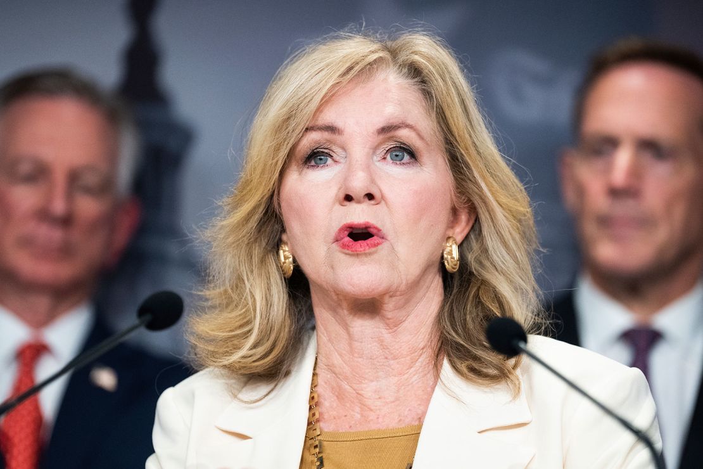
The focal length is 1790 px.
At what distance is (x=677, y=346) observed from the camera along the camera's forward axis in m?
7.62

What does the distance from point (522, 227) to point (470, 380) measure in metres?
0.77

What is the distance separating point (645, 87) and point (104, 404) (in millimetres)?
2750

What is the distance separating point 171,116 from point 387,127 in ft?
11.9

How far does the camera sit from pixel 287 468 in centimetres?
490

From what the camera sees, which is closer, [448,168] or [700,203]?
[448,168]

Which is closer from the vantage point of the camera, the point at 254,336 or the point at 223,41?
the point at 254,336

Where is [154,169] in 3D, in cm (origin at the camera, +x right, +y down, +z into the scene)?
(-94, -31, 855)

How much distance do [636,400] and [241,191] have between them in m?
1.62

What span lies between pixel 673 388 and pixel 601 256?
757 millimetres

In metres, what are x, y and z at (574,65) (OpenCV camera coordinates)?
(1.04, -0.79, 8.37)

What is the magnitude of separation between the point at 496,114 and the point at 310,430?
3573 mm

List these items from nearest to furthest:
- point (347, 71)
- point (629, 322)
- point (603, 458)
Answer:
point (603, 458)
point (347, 71)
point (629, 322)

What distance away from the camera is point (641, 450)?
4.48 metres

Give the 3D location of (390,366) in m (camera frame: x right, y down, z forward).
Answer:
(0.11, 0.38, 5.17)

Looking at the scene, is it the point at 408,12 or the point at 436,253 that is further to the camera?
the point at 408,12

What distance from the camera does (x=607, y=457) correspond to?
4.46 metres

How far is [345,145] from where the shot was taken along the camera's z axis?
5145 millimetres

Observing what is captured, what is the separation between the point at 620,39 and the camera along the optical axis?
8227 millimetres

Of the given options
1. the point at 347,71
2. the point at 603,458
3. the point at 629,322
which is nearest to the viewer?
the point at 603,458

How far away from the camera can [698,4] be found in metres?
8.27

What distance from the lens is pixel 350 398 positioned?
5184 mm

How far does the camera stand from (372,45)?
5430mm
